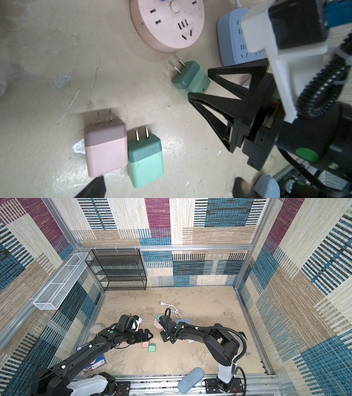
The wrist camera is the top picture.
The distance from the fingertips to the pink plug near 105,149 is 0.088 m.
